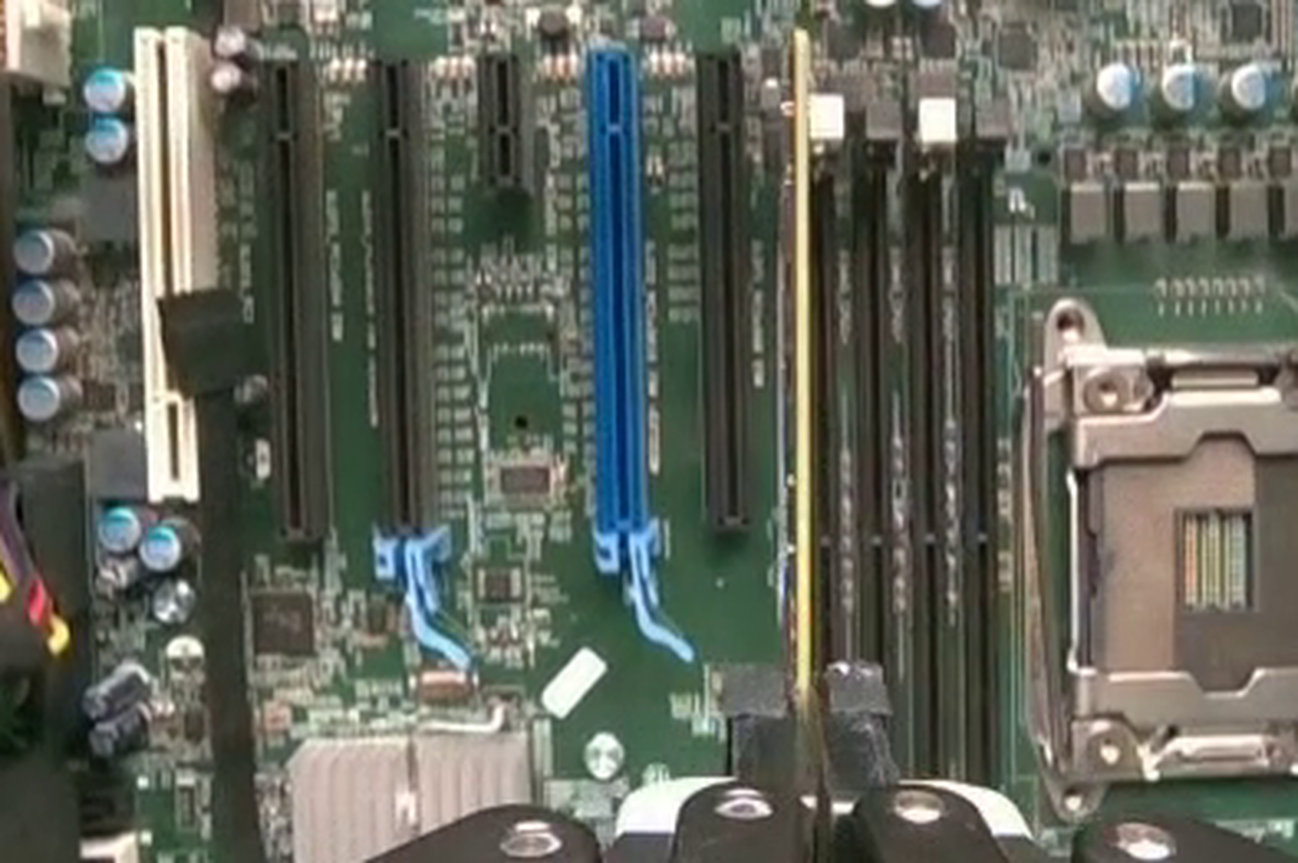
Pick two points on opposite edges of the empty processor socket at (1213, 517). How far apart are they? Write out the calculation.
Physical size ≈ 8.3 cm
Edges: (1212, 355), (1217, 777)
Apparent size = sqrt((1217 - 1212)^2 + (777 - 355)^2) = 422 px
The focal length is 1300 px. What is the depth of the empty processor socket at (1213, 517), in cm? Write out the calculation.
Distance = focal length * physical size / apparent size = 1300 * 8.3 / 422 = 25.6 cm
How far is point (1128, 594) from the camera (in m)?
0.252
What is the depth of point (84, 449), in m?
0.248
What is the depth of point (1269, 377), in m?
0.253
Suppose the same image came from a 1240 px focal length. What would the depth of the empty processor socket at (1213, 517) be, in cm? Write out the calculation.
Distance = focal length * physical size / apparent size = 1240 * 8.3 / 422 = 24.4 cm
